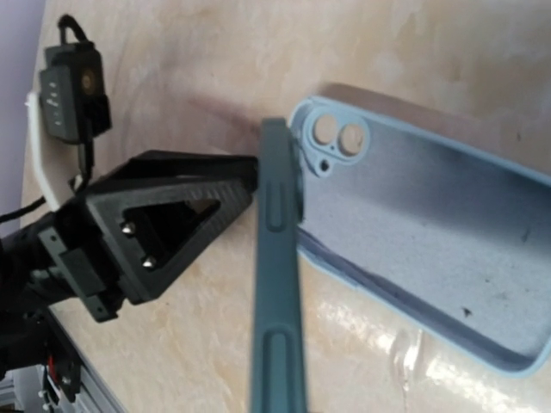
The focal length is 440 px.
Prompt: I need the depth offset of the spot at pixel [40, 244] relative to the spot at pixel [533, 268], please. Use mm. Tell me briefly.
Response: By about 93 mm.

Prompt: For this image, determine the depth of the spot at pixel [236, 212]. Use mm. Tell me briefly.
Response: Maybe 216 mm.

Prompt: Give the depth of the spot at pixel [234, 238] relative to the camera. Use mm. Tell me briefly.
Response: 271 mm.

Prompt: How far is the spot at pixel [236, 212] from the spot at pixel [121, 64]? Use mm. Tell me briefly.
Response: About 237 mm apart.

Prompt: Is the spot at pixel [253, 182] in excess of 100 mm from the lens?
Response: Yes

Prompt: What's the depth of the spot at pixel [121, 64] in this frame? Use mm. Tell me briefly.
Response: 375 mm from the camera.

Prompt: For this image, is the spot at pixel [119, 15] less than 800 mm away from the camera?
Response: Yes

